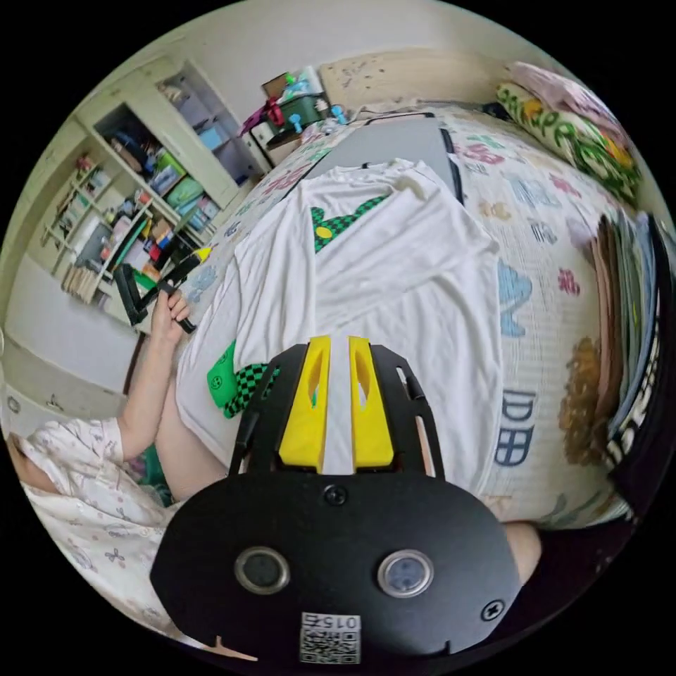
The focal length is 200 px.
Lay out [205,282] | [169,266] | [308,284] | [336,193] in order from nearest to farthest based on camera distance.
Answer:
[308,284]
[336,193]
[205,282]
[169,266]

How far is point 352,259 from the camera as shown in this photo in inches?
12.31

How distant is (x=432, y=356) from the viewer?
0.739ft

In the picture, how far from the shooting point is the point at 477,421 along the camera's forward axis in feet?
0.634

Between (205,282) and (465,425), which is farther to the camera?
(205,282)

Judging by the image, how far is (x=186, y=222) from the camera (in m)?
1.484

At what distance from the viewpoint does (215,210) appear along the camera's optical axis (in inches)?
81.51

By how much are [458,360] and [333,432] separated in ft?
0.607

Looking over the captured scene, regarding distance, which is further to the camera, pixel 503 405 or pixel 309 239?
pixel 309 239

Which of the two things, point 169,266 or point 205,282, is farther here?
point 169,266

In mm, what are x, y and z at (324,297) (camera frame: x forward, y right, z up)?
(305, -14, 71)

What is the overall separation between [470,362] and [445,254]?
165mm

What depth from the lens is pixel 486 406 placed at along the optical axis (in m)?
0.196

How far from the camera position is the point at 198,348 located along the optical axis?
0.424m

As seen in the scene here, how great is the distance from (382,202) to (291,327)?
1.063ft

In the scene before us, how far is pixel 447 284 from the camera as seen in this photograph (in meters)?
0.248

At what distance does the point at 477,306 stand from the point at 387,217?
0.237 m

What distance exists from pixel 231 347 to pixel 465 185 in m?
0.644

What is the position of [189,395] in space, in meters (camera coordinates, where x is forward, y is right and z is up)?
(0.371, -0.327, -0.119)

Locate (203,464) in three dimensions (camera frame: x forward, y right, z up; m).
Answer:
(0.354, -0.306, -0.286)

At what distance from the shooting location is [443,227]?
0.274 metres

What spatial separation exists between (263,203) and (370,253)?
660 millimetres

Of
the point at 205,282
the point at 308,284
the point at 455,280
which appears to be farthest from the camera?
the point at 205,282
